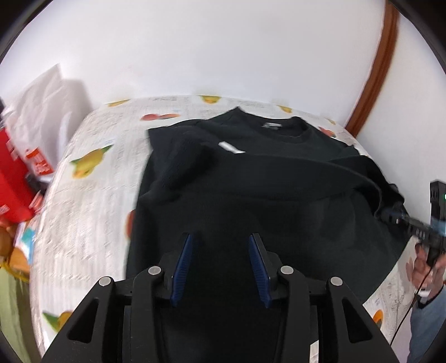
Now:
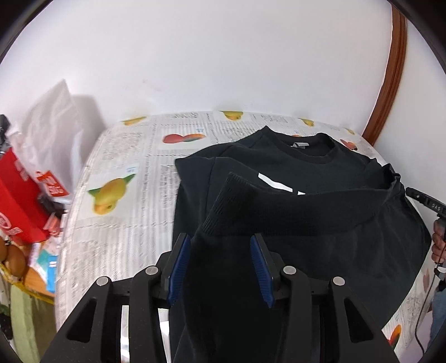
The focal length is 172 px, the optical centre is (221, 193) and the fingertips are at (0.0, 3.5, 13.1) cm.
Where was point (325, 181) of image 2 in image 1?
[294, 158]
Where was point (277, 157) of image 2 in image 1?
[246, 133]
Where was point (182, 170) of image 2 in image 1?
[153, 140]
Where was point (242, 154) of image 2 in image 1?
[211, 129]
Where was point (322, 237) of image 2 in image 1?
[284, 203]
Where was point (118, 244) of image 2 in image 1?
[91, 203]
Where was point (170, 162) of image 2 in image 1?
[145, 135]
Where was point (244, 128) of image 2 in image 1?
[218, 110]
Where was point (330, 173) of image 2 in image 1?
[301, 152]
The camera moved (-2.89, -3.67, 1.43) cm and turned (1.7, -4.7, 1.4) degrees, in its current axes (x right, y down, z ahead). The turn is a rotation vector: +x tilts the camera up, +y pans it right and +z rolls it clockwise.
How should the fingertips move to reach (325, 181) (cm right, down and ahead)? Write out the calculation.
In image 1: (294, 158)
Lens distortion: too large to triangulate
Depth by eye ≈ 25.2 cm
Right of the camera ≈ 17.6 cm
Down from the camera ≈ -1.9 cm
Offset = (right, down, depth) - fingertips = (17.6, -1.9, 25.2) - (0.0, 3.5, 13.1) = (17.6, -5.4, 12.1) cm
Between the fingers? no
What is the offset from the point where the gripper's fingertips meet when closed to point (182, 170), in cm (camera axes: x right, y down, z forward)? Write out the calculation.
In image 1: (153, 140)
Lens distortion: too large to triangulate
Depth by eye ≈ 19.4 cm
Right of the camera = (x - centre x) · depth / focal length = (182 - 221) · 19.4 / 172 = -4.4 cm
Down from the camera = (y - centre y) · depth / focal length = (170 - 193) · 19.4 / 172 = -2.6 cm
Offset = (right, down, depth) - fingertips = (-4.4, -2.6, 19.4) - (0.0, 3.5, 13.1) = (-4.4, -6.1, 6.3) cm
Between the fingers? no
